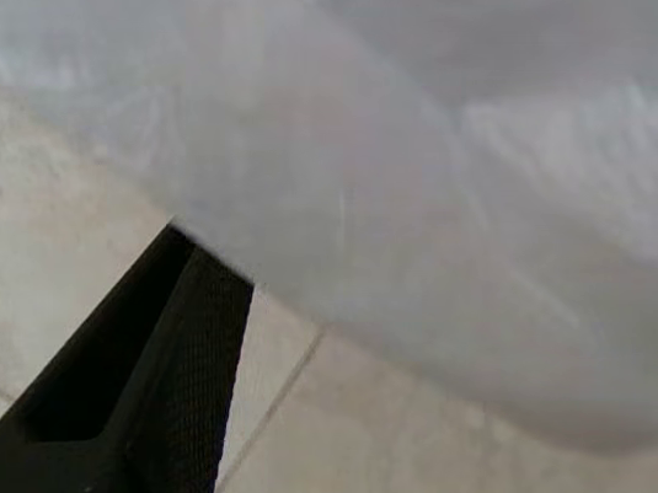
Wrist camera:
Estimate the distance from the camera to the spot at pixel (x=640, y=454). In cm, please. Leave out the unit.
33
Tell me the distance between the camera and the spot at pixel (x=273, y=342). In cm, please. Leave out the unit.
34
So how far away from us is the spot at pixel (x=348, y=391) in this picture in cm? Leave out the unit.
34
